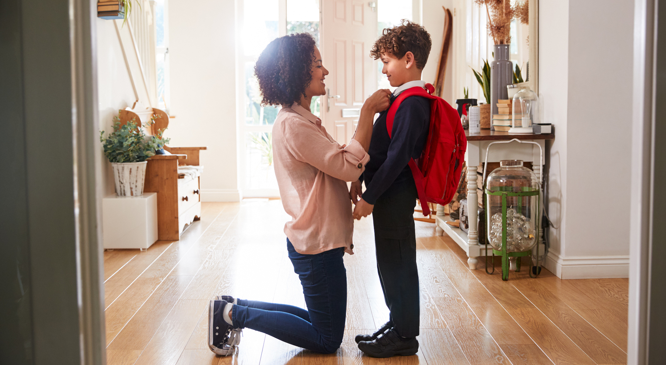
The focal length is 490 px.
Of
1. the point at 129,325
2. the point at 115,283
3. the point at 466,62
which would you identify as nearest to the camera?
the point at 129,325

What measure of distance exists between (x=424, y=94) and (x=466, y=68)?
3.55m

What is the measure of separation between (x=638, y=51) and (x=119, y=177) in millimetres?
3239

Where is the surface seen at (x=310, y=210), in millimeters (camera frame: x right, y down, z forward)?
(-76, 96, 1676)

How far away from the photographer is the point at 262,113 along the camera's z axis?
241 inches

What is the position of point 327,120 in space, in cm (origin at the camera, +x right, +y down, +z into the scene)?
(-6, -69, 543)

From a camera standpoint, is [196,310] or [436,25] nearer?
[196,310]

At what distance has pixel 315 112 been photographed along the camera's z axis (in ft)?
20.8

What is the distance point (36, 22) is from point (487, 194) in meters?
2.37

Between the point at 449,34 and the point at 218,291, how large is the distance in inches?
158

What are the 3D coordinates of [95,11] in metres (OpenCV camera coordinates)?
(-0.49, -0.35, 1.02)

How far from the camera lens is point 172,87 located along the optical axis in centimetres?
560

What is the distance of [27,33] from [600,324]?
226 centimetres

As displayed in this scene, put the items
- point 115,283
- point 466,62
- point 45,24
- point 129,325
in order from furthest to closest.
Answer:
point 466,62, point 115,283, point 129,325, point 45,24

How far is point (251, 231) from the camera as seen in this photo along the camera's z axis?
13.4ft

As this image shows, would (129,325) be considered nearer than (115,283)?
Yes

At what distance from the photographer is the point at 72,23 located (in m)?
0.96

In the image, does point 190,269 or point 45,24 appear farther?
point 190,269

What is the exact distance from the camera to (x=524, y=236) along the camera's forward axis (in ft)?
8.96

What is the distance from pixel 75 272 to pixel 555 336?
5.87ft

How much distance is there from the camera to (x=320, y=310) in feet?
5.69

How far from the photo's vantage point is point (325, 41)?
17.4 feet

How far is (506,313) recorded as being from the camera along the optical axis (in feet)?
7.36
